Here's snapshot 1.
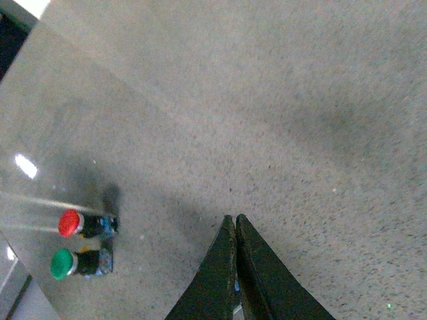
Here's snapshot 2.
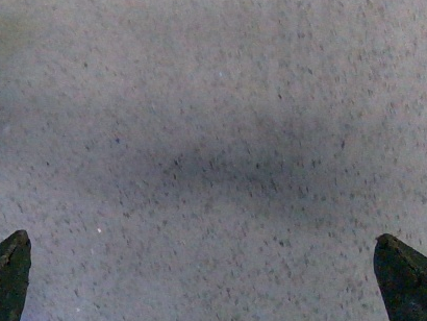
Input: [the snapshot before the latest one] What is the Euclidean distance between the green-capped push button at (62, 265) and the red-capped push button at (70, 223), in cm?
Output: 5.2
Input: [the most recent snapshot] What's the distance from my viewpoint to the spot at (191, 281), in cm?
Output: 25.0
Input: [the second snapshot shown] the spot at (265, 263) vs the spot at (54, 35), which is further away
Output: spot at (54, 35)
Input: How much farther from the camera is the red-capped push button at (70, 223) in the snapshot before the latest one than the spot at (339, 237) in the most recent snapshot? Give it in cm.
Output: 10.5
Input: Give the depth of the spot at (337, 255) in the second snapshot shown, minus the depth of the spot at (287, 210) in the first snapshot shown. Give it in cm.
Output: -5.0
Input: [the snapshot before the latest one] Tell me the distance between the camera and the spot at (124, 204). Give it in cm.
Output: 41.4
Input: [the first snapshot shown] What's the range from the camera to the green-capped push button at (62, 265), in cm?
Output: 33.1
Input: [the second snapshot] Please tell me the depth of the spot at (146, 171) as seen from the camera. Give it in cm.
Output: 27.5
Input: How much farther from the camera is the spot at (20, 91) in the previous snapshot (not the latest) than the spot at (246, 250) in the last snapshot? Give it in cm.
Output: 44.9
